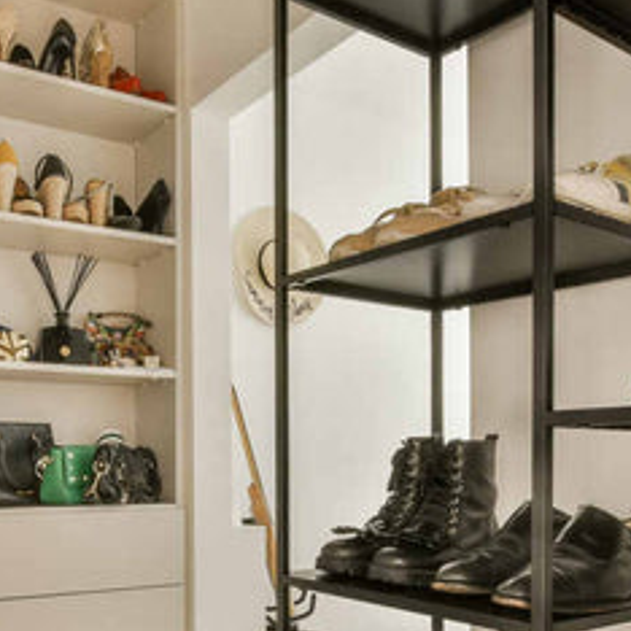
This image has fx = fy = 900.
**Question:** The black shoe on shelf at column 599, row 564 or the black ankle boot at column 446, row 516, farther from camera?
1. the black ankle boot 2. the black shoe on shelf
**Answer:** 1.

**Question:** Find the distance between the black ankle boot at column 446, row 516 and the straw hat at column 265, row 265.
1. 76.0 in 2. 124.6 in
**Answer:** 1.

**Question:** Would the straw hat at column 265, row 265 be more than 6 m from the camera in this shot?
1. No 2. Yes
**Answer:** 1.

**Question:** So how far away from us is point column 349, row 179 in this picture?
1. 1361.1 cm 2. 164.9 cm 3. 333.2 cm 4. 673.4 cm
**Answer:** 3.

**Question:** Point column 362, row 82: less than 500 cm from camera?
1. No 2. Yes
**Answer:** 2.

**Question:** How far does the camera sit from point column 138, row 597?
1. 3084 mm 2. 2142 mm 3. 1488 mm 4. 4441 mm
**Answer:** 2.

